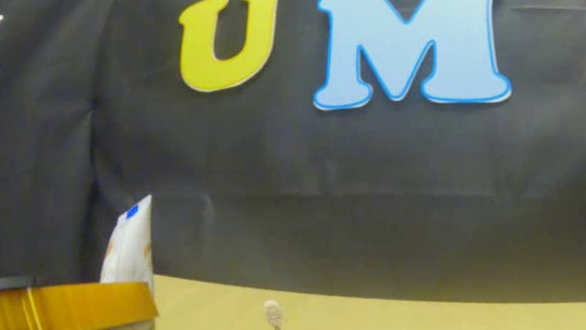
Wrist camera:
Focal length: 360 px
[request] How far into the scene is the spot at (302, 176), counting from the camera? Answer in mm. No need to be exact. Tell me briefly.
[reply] The range from the camera to the spot at (302, 176) is 670 mm.
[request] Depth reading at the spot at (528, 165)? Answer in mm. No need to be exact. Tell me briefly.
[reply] From the lens, the spot at (528, 165) is about 459 mm away.
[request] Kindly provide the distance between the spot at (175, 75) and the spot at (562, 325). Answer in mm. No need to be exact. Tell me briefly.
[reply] The estimated distance from the spot at (562, 325) to the spot at (175, 75) is 1001 mm.
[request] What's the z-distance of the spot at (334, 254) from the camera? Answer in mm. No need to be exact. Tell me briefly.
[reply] Measured from the camera, the spot at (334, 254) is 639 mm away.
